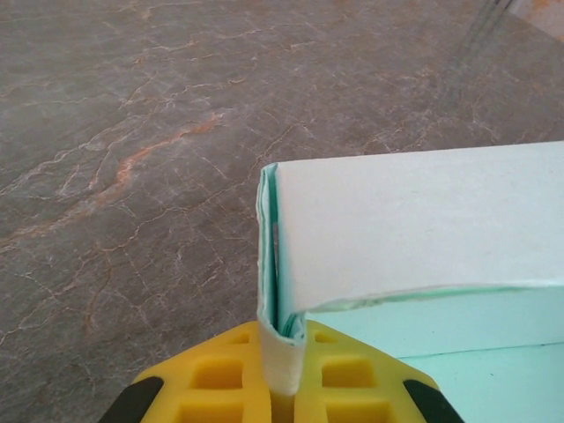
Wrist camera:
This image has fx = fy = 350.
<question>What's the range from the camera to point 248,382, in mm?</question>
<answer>63mm or so.</answer>
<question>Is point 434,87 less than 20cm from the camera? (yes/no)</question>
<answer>no</answer>
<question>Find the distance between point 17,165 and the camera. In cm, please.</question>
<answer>That's 18.2cm.</answer>
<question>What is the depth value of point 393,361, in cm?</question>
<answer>6.9cm, roughly.</answer>
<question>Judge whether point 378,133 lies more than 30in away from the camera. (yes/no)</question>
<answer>no</answer>
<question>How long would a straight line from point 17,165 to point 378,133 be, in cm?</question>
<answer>Approximately 23.5cm.</answer>
